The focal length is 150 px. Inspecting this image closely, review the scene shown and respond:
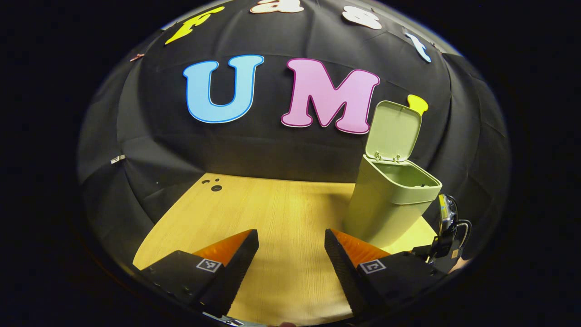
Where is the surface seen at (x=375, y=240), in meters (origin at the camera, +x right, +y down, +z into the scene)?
(0.241, 0.227, 0.314)

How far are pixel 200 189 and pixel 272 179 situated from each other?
14.72 inches

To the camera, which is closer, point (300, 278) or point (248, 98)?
point (300, 278)

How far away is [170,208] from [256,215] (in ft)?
1.260

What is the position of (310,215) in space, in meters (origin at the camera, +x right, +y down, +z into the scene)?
(0.078, 0.201, 0.522)

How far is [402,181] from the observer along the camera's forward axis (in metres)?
0.397

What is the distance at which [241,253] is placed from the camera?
0.099 meters

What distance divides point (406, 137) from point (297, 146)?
42.6 centimetres

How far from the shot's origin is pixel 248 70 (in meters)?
0.391

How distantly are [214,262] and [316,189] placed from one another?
2.112ft

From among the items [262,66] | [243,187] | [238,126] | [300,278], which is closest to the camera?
[300,278]

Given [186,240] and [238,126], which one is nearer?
[186,240]

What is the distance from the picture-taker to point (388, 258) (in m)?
0.067

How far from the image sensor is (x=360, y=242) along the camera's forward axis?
0.111 m

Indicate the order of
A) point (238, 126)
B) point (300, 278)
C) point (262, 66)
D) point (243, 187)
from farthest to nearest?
point (243, 187), point (238, 126), point (262, 66), point (300, 278)

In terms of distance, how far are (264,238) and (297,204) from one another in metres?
0.225

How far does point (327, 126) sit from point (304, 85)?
0.667 ft

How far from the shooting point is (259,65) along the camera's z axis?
0.389 m

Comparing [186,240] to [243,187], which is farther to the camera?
[243,187]

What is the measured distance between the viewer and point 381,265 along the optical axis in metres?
0.061

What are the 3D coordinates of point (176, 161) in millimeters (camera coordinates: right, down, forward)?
(-614, -44, 612)

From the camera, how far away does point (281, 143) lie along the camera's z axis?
588mm

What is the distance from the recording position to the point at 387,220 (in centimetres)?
27.0
